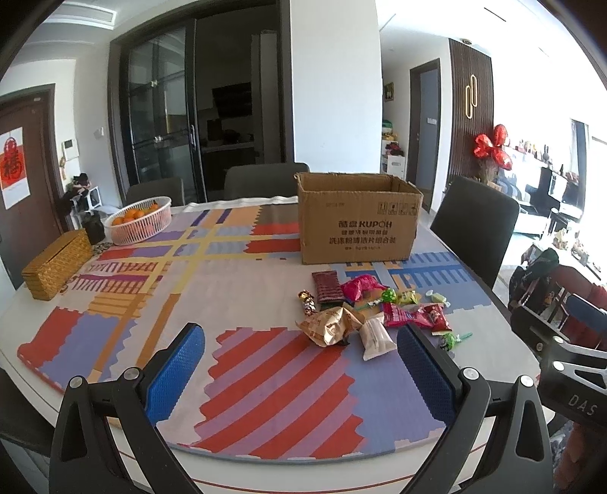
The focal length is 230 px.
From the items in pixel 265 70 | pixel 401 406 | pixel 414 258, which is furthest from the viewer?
pixel 265 70

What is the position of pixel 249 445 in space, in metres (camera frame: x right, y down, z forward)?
(-0.054, 0.194, 0.182)

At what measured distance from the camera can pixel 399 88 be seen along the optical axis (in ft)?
9.61

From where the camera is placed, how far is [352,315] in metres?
0.28

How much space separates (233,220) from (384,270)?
46.2 cm

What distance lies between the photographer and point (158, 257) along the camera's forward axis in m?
0.51

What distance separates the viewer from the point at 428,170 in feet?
10.00

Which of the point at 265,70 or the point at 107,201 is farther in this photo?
the point at 107,201

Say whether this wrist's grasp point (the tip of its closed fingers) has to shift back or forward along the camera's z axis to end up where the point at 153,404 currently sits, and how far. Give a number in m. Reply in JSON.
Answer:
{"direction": "back", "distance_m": 0.076}

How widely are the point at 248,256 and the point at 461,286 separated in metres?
0.46

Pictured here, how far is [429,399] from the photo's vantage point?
0.07 meters

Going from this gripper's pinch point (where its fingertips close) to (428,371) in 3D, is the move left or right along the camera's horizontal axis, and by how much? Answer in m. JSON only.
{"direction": "right", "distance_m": 0.049}

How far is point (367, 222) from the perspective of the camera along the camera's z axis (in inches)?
16.27

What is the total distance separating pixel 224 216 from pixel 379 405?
0.68 meters

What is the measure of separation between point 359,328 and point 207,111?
4.07m

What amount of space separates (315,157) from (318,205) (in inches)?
49.15

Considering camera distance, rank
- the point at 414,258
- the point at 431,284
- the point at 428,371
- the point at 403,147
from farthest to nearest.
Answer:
the point at 403,147
the point at 414,258
the point at 431,284
the point at 428,371

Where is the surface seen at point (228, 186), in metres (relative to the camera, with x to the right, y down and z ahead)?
(-0.315, -0.313, 0.945)

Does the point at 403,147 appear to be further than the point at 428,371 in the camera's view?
Yes

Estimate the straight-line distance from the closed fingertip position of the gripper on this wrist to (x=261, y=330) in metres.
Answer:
0.21

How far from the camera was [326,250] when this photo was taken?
1.467 feet

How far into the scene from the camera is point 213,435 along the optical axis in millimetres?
187

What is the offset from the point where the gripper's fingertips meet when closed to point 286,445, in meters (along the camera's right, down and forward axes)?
(-0.014, 0.157, 0.053)

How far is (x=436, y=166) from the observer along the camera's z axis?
94.93 inches

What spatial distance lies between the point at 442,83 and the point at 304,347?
311.3 centimetres

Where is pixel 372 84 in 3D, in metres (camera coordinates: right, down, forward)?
(0.483, -1.173, 1.194)
